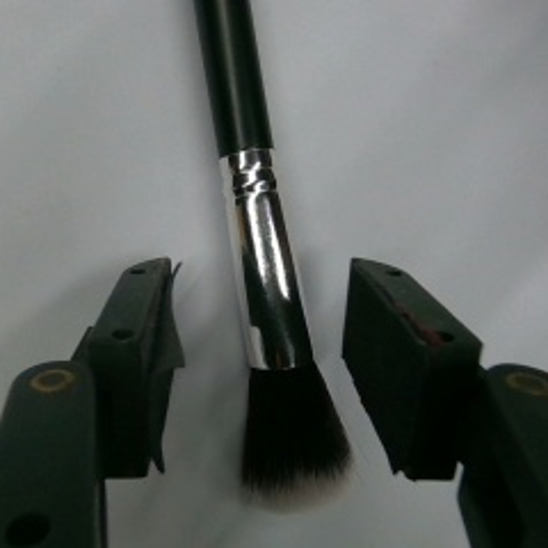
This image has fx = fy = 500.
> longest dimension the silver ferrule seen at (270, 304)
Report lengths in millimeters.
It comes to about 45mm.
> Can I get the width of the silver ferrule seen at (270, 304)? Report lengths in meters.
Around 0.011m across.
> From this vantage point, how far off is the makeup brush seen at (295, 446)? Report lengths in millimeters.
I'd estimate 101mm.
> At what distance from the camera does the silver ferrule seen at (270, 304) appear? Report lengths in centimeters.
Somewhere near 10.3cm.
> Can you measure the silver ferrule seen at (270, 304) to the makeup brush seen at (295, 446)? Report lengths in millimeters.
Somewhere around 29mm.
